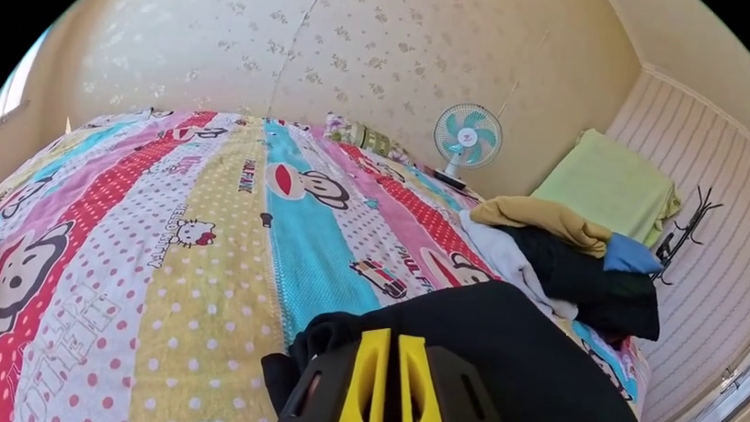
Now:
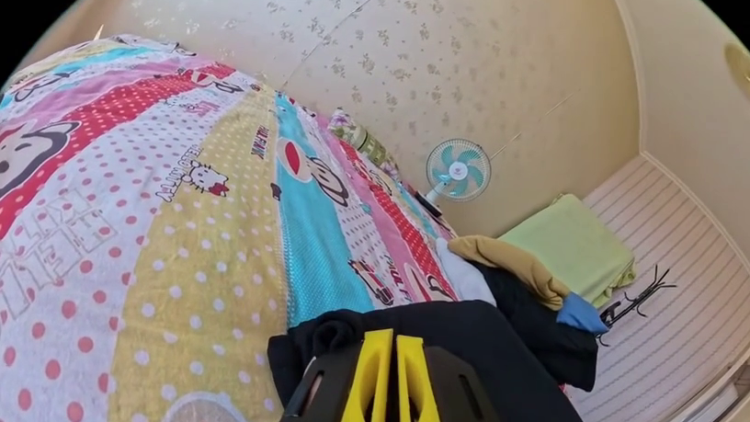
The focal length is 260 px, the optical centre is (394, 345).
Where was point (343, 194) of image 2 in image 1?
[342, 197]
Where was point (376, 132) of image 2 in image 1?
[374, 124]
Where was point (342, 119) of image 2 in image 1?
[336, 123]
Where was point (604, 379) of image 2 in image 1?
[674, 321]
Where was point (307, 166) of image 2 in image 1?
[300, 183]
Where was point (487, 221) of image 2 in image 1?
[515, 178]
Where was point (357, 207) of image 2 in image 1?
[361, 205]
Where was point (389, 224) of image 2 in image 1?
[401, 212]
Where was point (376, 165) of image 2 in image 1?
[383, 155]
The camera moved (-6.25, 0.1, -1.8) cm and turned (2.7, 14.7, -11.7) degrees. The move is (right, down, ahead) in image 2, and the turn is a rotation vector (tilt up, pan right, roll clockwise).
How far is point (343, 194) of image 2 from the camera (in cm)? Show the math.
Same point in image 1: (342, 197)
Lens distortion: too large to triangulate
Depth by eye ≈ 51.1 cm
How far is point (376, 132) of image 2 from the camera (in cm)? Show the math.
Same point in image 1: (374, 124)
Lens distortion: too large to triangulate
Depth by eye ≈ 125.4 cm
